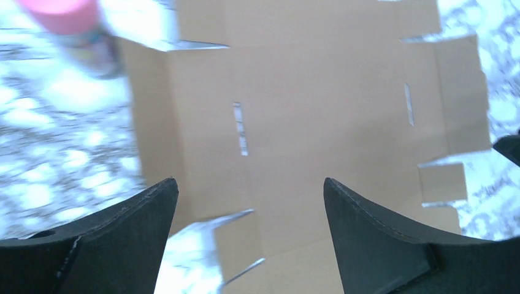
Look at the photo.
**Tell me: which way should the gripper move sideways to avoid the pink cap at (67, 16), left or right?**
right

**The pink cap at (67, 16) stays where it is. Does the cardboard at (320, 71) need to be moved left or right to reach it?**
left

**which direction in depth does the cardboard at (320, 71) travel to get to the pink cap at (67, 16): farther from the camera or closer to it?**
closer

